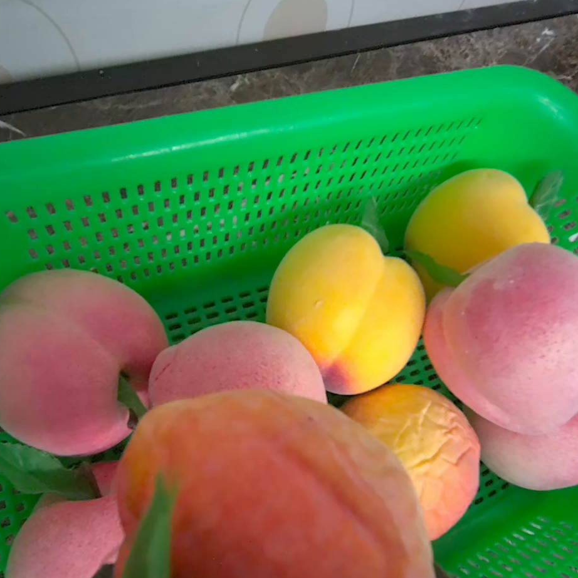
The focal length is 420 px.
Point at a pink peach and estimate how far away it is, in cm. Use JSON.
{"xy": [241, 353], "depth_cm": 16.4}
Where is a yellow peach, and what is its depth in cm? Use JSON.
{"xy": [345, 296], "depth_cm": 19.6}
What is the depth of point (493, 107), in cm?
22.9
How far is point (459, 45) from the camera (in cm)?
35.7
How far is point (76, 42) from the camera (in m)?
0.277
